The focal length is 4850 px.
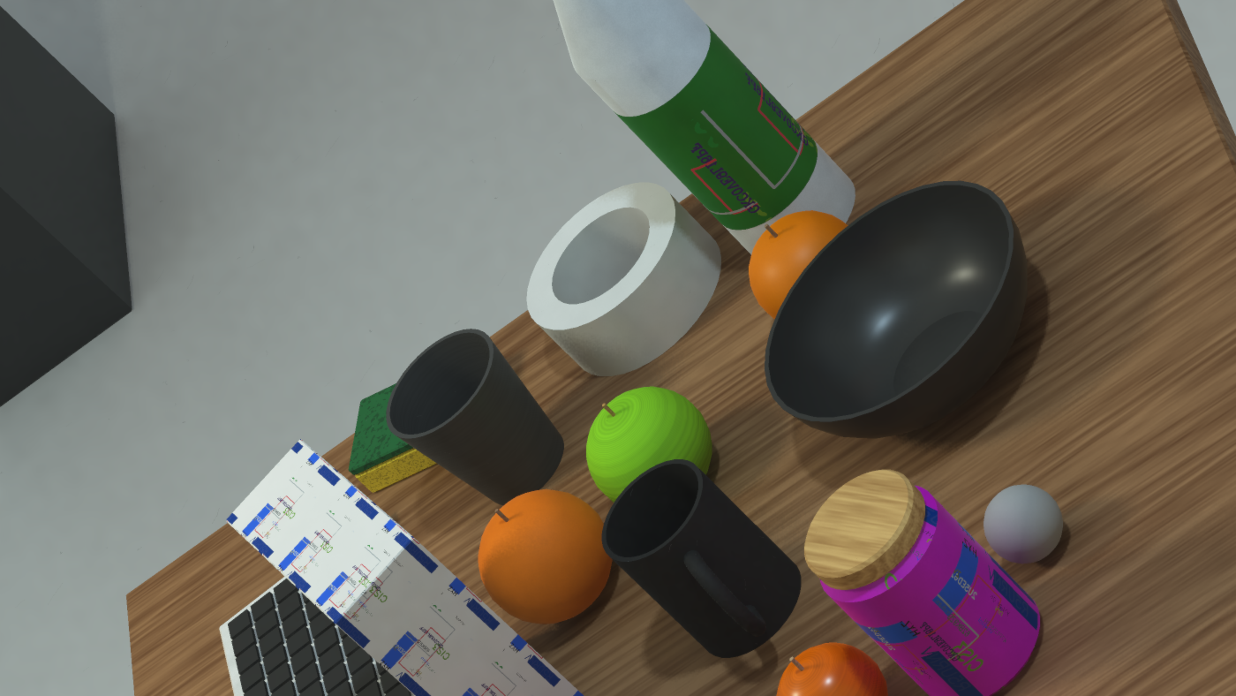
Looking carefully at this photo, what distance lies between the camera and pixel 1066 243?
2798mm

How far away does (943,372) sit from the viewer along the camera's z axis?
106.15 inches

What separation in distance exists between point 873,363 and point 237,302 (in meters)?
2.044

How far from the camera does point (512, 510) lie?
2.847 meters

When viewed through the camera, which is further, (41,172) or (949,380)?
(41,172)

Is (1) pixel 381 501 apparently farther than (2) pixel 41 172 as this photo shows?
No

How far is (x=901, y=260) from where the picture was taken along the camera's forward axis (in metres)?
2.839

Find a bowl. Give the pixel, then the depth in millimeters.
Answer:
(900, 313), 2838 millimeters

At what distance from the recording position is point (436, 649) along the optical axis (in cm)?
267.0

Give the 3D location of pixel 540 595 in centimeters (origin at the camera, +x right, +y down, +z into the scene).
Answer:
(-4.5, 14.4, 282.9)

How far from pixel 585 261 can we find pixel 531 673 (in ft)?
1.380

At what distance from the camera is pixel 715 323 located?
297.2cm

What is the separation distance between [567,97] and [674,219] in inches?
66.10

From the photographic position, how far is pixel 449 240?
4622mm

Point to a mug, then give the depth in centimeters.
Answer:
[701, 558], 268.8 centimeters

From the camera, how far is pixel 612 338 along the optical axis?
297.8 cm

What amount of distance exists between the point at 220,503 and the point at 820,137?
5.442 ft

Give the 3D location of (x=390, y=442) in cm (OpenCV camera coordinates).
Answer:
(-14.4, 5.9, 306.9)
